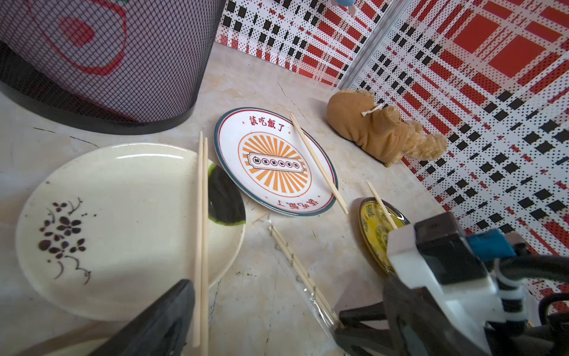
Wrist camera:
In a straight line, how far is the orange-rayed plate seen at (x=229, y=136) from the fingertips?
23.0 cm.

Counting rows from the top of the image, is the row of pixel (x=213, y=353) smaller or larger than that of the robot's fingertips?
Larger.

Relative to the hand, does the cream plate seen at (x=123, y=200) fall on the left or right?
Left.

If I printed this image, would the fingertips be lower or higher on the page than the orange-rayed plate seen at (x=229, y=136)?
Lower.

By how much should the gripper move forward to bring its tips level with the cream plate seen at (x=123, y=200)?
8.4 cm.

